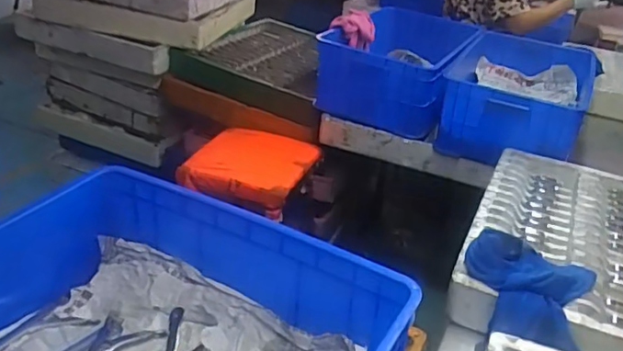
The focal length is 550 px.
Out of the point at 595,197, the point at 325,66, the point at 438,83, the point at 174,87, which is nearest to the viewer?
the point at 595,197

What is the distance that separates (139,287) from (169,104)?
3.445ft

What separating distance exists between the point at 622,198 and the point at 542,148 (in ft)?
0.684

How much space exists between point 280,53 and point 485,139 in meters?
0.865

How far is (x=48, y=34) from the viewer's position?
1764 mm

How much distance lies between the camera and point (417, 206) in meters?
1.977

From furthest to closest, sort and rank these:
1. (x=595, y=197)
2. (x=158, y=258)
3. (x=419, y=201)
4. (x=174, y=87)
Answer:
(x=419, y=201), (x=174, y=87), (x=595, y=197), (x=158, y=258)

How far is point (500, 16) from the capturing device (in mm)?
1686

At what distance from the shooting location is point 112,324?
0.798 metres

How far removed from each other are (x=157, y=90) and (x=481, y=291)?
126.7cm

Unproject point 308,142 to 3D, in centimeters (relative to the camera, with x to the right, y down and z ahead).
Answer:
(-0.5, -9.3, 155.9)

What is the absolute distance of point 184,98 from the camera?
1.754 meters

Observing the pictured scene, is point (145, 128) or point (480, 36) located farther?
point (145, 128)

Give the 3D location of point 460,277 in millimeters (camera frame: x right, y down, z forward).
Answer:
(239, 163, 873)

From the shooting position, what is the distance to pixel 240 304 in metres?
0.804

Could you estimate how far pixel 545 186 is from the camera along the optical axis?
1157mm

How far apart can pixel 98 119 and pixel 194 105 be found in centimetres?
42.0

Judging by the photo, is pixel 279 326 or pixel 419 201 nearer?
pixel 279 326

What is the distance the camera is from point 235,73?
168.2 cm

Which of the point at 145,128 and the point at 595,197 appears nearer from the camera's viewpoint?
the point at 595,197

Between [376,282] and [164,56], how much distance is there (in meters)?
1.245

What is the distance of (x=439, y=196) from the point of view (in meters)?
1.899

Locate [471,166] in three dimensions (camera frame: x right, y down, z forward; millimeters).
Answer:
(403, -22, 1351)
